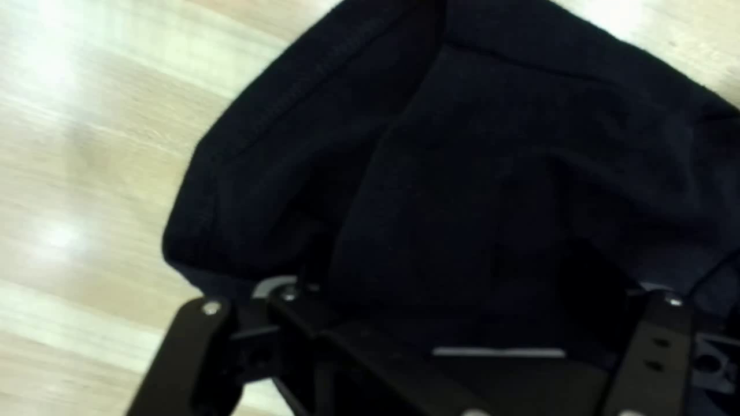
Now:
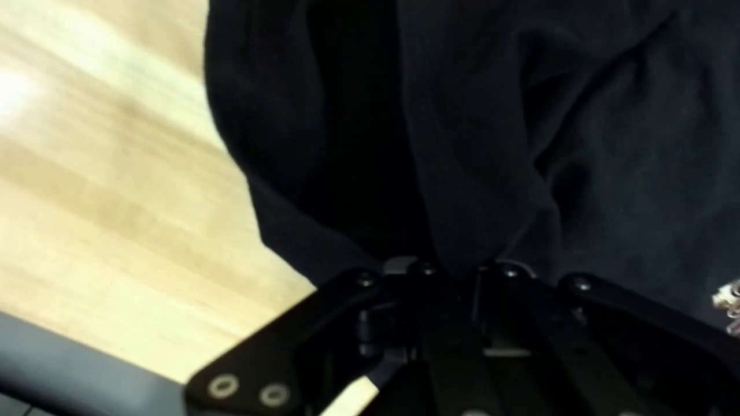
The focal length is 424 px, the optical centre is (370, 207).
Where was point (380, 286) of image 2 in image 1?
on the gripper
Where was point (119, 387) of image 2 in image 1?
out of view
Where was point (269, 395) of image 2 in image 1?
on the gripper
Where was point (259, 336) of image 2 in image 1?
on the gripper
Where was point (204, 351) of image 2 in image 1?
out of view
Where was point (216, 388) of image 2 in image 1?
on the gripper
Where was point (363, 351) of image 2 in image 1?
on the gripper
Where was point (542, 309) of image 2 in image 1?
on the gripper
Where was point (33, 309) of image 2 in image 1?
out of view
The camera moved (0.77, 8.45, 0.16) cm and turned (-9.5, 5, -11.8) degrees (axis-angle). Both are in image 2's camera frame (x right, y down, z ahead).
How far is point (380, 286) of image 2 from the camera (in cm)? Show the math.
In image 1: it moves with the camera, so can't triangulate
Depth by eye ≈ 12.2 cm
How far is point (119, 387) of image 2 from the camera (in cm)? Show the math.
In image 1: out of view, so can't triangulate
Depth by eye ≈ 174.3 cm
